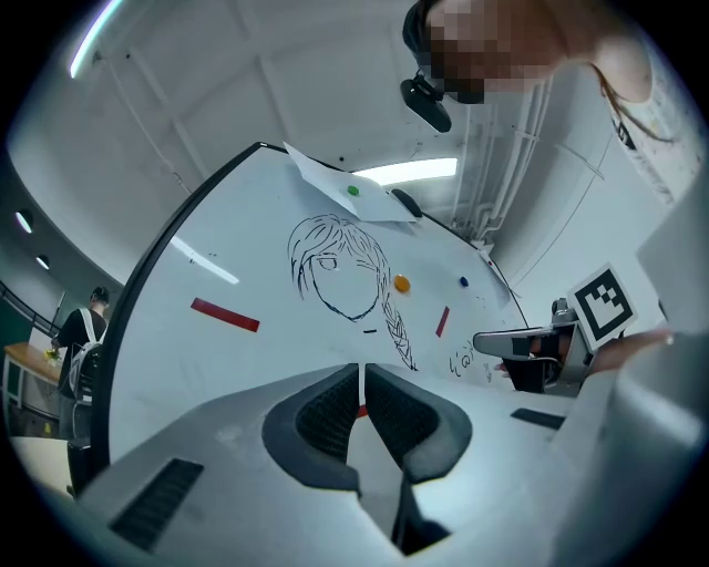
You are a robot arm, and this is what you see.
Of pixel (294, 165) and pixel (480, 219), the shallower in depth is pixel (294, 165).
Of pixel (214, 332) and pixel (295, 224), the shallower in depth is pixel (214, 332).
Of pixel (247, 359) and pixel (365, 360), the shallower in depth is pixel (247, 359).
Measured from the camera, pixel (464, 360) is 237 millimetres away.
